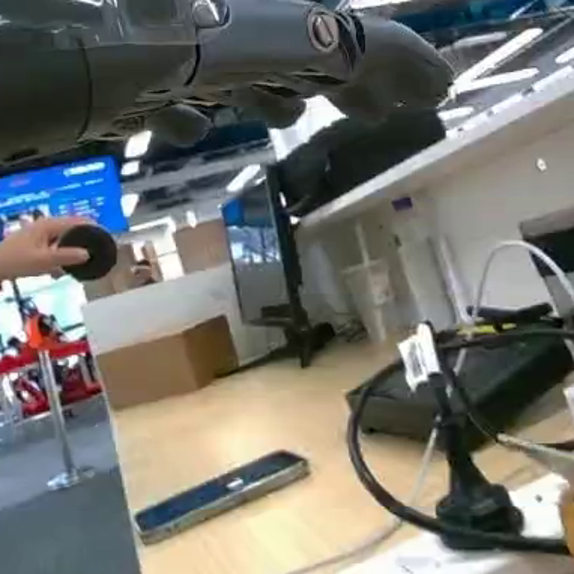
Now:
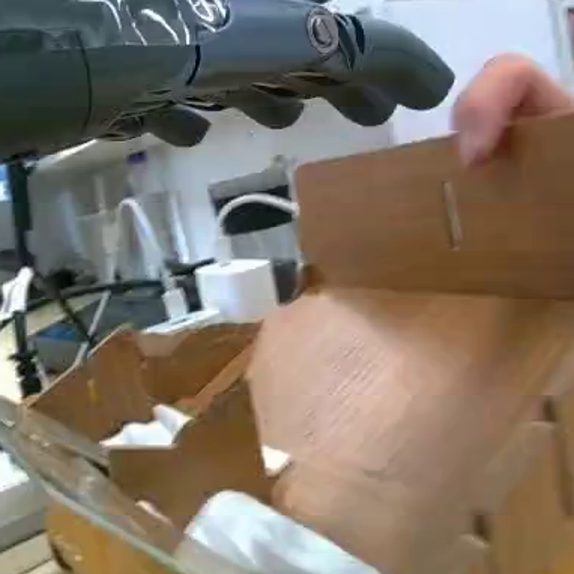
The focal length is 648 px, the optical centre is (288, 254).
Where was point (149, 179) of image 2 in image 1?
[417, 225]
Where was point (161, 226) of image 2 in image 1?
[431, 272]
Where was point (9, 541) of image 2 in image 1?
out of view
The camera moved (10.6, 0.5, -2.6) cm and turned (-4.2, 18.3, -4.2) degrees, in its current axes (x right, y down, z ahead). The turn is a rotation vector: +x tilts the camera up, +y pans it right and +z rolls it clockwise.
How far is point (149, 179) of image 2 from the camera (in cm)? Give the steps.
Same point in image 1: (417, 225)
Lens distortion: small
Corrected for the turn = (417, 225) rotated by (4.2, -18.3, 4.2) degrees = (212, 179)
Shift in x = 212 - 149 = 63 px
Pixels from centre = 212 - 288 = -76 px
Depth = (focal length * move right - pixels from centre * move ahead) / shift = (648 * 10.6 - (-76) * (-2.6)) / 63 = (6868.8 - 197.6) / 63 = 6671.2 / 63 = 105.9 cm
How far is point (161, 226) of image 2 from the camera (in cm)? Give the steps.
Same point in image 1: (431, 272)
Lens distortion: small
Corrected for the turn = (431, 272) rotated by (4.2, -18.3, 4.2) degrees = (222, 227)
Shift in x = 222 - 161 = 61 px
Pixels from centre = 222 - 288 = -66 px
Depth = (focal length * move right - pixels from centre * move ahead) / shift = (648 * 10.6 - (-66) * (-2.6)) / 61 = (6868.8 - 171.6) / 61 = 6697.2 / 61 = 109.8 cm
